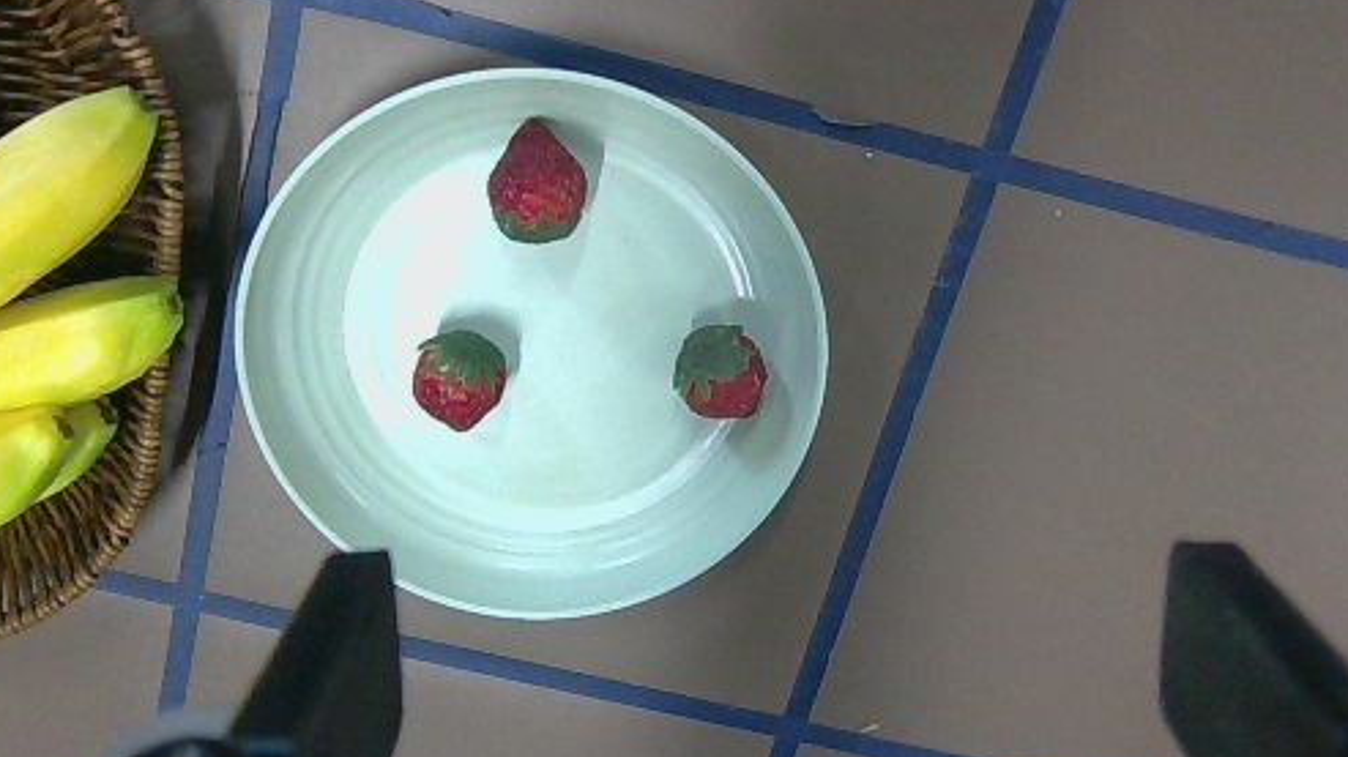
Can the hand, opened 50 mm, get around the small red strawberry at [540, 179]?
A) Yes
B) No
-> A
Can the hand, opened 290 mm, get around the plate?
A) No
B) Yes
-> B
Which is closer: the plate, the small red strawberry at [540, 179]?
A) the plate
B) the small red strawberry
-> B
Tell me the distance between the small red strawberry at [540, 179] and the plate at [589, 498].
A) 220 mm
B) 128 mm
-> B
